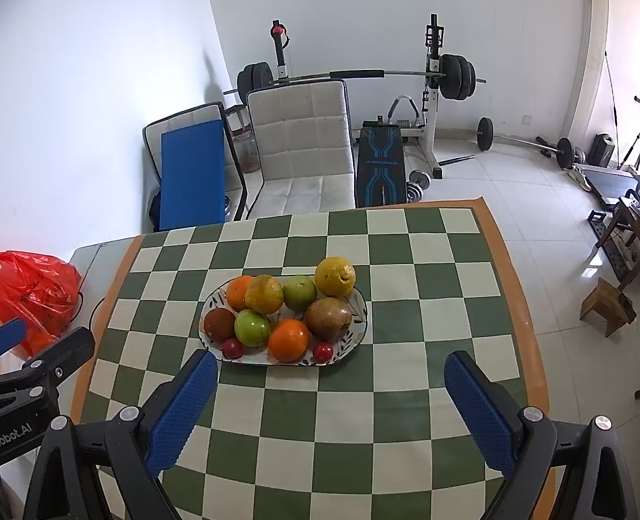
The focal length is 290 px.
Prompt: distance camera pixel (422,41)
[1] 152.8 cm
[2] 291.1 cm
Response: [1] 152.8 cm

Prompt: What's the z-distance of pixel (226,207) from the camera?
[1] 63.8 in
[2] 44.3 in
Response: [2] 44.3 in

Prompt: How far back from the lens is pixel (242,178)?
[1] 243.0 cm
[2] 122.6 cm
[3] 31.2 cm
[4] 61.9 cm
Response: [2] 122.6 cm

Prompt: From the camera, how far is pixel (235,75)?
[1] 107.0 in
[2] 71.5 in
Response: [2] 71.5 in

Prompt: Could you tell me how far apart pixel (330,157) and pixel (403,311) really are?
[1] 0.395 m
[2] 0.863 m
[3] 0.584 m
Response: [2] 0.863 m

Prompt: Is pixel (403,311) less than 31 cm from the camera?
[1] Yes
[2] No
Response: [2] No

